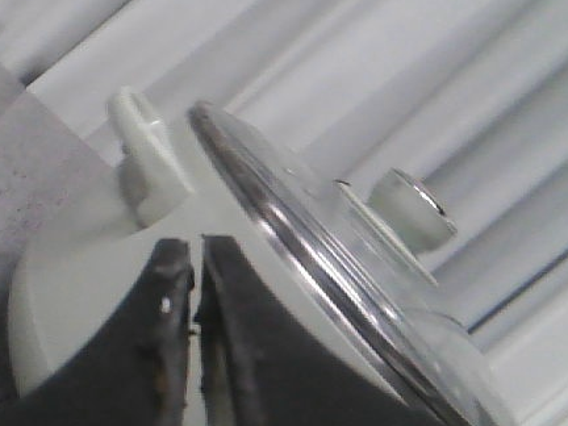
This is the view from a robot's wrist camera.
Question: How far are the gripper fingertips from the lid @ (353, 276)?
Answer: Around 5.4 in, I'd say.

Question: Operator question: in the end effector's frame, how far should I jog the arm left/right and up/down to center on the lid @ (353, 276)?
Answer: It's 2.4 in to the right and 2.5 in down in the gripper's frame.

